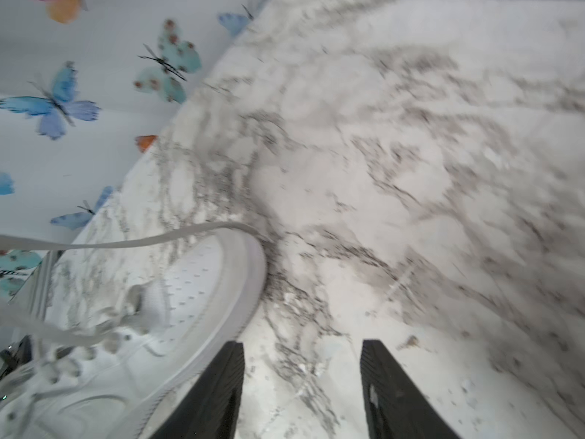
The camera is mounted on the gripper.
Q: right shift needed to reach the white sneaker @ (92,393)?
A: No
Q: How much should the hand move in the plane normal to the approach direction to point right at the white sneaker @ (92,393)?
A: It's 140mm left and 90mm down.
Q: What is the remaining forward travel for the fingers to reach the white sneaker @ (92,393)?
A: Estimated 37mm.
